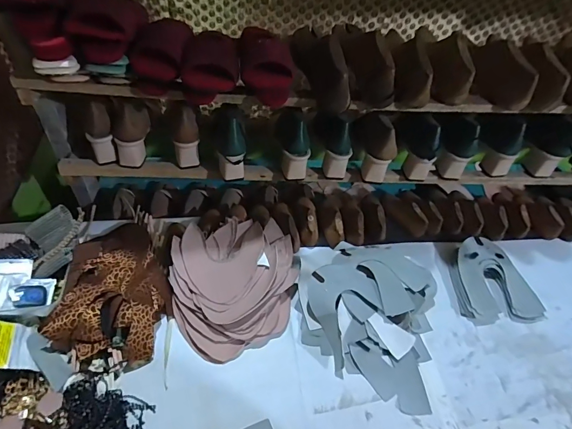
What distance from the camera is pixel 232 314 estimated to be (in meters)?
0.629

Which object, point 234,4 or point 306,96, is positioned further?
point 234,4

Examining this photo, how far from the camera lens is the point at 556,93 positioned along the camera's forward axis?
683 millimetres

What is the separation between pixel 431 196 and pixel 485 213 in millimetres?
126

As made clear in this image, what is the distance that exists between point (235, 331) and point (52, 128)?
0.573 meters

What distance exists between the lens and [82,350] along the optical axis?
0.560 metres

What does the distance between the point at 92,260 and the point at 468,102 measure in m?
0.749

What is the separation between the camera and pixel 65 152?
0.772 metres

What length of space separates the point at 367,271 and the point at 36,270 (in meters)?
0.621

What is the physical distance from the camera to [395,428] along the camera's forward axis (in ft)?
1.946

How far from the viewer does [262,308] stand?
25.36 inches

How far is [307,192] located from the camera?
95.1 cm

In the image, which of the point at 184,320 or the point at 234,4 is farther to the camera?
the point at 234,4

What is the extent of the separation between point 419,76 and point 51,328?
29.42 inches

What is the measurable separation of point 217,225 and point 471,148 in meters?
0.563

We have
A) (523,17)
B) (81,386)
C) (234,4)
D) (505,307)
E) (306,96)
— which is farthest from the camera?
(523,17)

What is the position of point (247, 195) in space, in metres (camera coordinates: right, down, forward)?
(-0.113, -0.055, 1.030)

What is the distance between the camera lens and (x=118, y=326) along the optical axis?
57.1cm

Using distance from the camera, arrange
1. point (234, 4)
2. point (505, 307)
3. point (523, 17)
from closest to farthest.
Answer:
point (505, 307)
point (234, 4)
point (523, 17)

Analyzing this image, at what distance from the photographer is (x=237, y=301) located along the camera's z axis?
63.9cm

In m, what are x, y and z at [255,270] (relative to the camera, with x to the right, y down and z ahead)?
(-0.059, 0.104, 0.669)

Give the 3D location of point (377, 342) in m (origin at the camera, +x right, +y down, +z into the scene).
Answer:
(0.163, 0.231, 0.662)

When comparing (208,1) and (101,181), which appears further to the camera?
(101,181)
